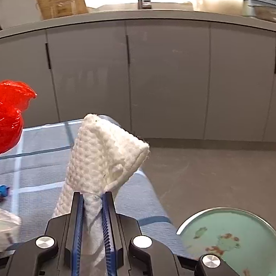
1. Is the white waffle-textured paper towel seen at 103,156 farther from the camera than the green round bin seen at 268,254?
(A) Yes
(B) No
B
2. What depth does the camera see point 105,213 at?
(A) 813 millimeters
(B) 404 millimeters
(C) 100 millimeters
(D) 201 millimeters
C
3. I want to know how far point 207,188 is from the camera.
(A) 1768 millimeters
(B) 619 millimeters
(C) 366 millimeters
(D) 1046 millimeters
D
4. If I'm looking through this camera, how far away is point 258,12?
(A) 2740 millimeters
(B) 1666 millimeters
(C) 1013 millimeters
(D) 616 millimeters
C
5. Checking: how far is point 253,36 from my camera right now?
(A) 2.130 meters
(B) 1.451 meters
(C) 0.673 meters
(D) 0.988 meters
D
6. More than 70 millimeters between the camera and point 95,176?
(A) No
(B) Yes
B
